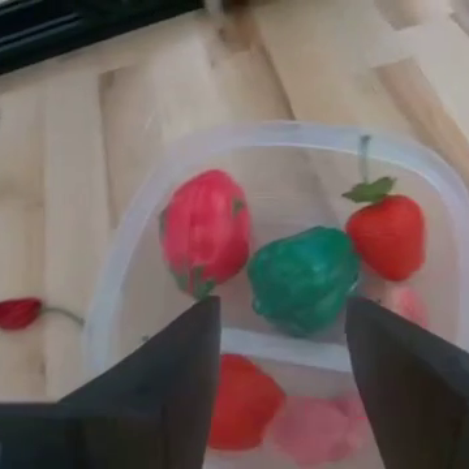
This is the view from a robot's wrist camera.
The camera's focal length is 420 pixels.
To slide the tupperware toward the strawberry located at <387, 226>, which way should I push it, left or right, from the camera's view?
=> right
If the strawberry located at <387, 226> and the produce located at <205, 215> swapped places, would the strawberry located at <387, 226> end up farther right in the picture?
=> no
Would a block dropped immediately to the image-left of the tupperware crowd the space between the tupperware and the produce?
=> yes
